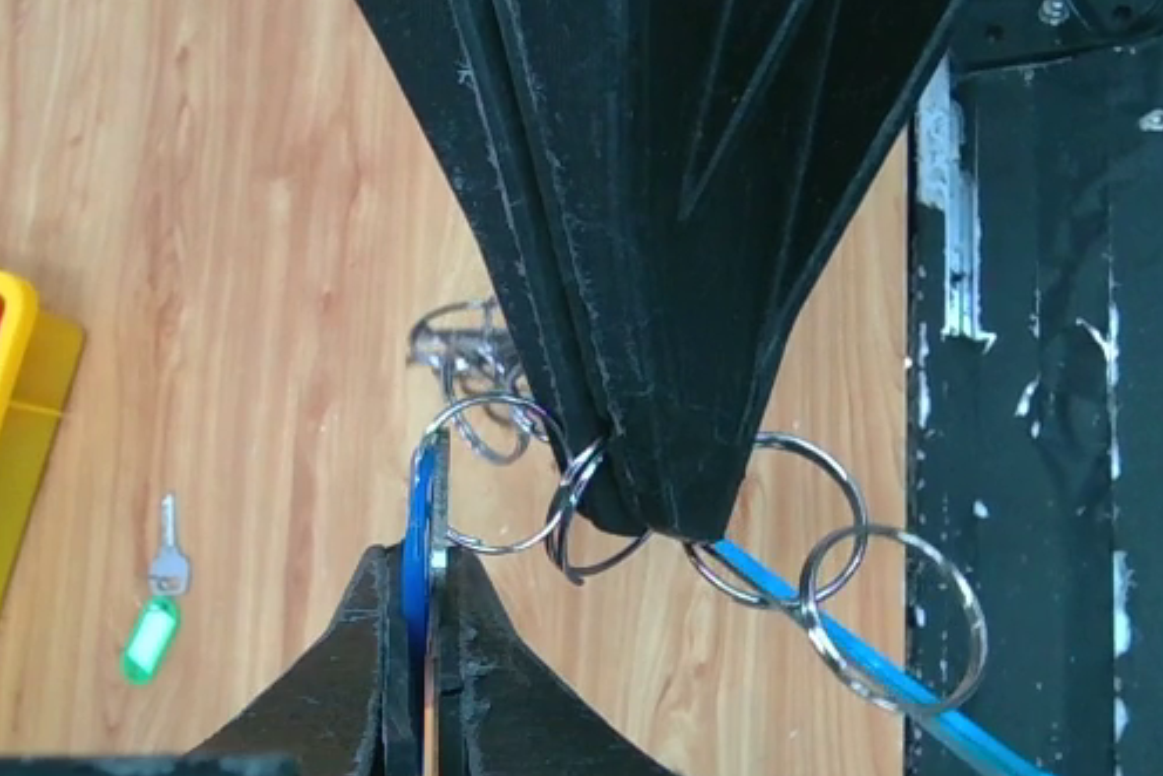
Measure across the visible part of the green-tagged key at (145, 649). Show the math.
True size ≈ 4.8 cm
Endpoints: (130, 681), (171, 599)
Apparent size = √((171 - 130)² + (681 - 599)²) = 92 px
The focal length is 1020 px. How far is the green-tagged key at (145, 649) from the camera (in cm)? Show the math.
Depth = focal length × true size / apparent size = 1020 × 4.8 / 92 = 53.2 cm
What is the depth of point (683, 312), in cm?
10.8
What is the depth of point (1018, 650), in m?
0.351
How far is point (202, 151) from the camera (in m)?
0.548
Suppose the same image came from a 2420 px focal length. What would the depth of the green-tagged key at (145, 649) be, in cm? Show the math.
Depth = focal length × true size / apparent size = 2420 × 4.8 / 92 = 126.3 cm
